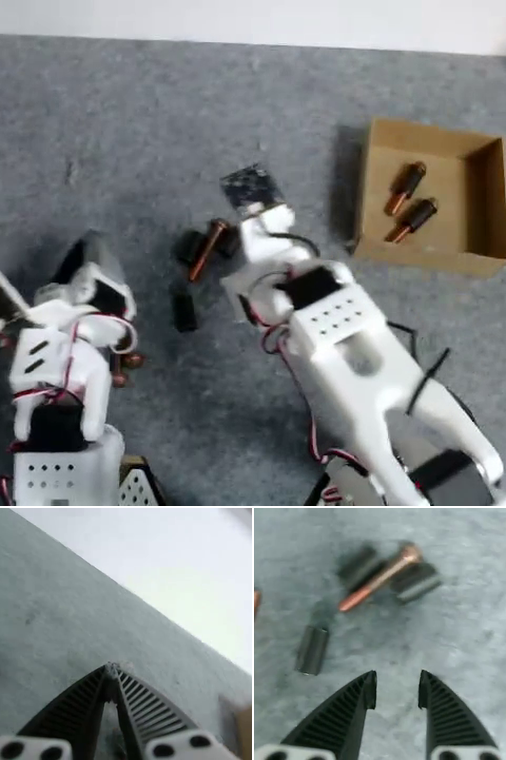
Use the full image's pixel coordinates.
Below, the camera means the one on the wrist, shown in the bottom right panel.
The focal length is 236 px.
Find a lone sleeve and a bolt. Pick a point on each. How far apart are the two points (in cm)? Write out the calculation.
Lone sleeve: pixel (312, 649), depth ~ 17.3 cm
Bolt: pixel (378, 576), depth ~ 17.7 cm
Offset in the image plane ~ 7.2 cm
Depth offset = 17.7 - 17.3 = 0.4 cm
Straight-line distance = sqrt(offset in the image plane**2 + depth offset**2) = sqrt(7.2**2 + 0.4**2) = 7.2 cm
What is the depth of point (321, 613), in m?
0.18
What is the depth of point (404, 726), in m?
0.17
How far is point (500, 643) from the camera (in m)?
0.18
